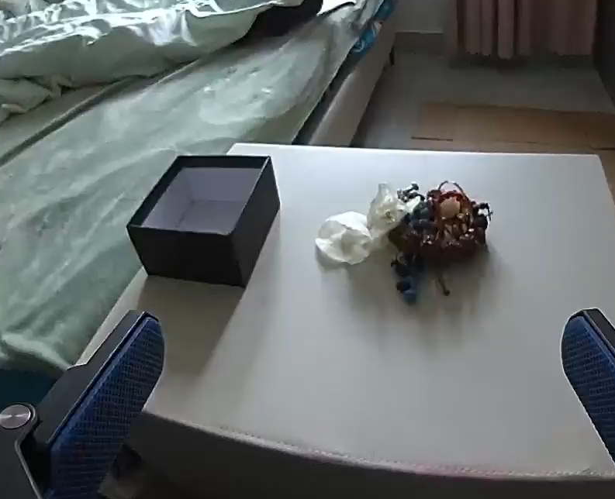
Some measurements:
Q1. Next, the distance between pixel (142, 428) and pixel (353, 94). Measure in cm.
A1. Approximately 98.9 centimetres.

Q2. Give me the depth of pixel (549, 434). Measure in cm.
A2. Close to 25.2 centimetres.

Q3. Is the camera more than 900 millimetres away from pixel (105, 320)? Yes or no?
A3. no

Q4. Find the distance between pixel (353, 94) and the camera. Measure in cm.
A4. 114.4 centimetres, roughly.

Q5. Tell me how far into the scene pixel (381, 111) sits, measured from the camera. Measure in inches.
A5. 58.5 inches.

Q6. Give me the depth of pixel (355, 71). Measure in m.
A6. Somewhere near 1.140 metres.

